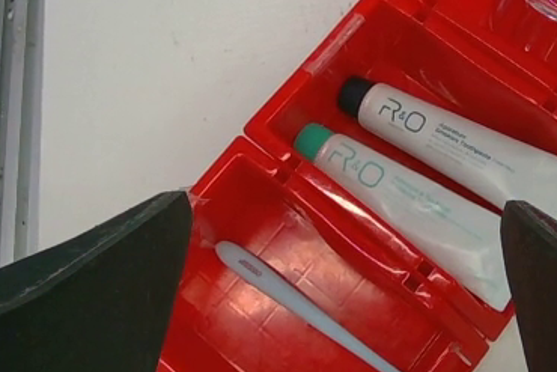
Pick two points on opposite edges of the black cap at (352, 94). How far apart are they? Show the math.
True span ≈ 2.4 cm
Edge pixels: (343, 112), (361, 79)
Span in the image = √((361 - 343)² + (112 - 79)²) = 38 px
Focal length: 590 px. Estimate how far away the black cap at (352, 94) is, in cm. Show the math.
Distance from the camera = focal length × true span / span in the image = 590 × 2.4 / 38 = 37.3 cm
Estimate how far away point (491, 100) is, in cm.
34.5
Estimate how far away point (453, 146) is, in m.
0.346
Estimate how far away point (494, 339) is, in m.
0.325
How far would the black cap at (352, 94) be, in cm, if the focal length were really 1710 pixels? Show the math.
Distance from the camera = focal length × true span / span in the image = 1710 × 2.4 / 38 = 108.0 cm
